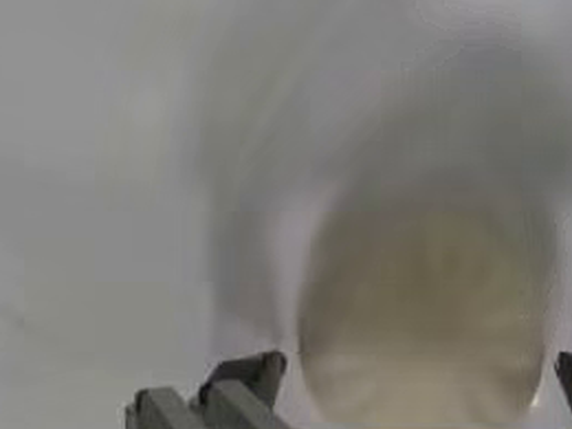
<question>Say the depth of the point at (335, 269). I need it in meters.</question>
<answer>approximately 0.251 meters</answer>
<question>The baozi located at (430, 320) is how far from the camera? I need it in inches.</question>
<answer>approximately 9.8 inches</answer>
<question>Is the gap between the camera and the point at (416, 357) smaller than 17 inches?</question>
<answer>yes</answer>
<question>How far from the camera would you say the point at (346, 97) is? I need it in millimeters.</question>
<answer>approximately 239 millimeters</answer>
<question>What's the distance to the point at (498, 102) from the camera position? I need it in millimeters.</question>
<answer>approximately 240 millimeters</answer>
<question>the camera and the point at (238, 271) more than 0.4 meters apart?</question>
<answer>no</answer>
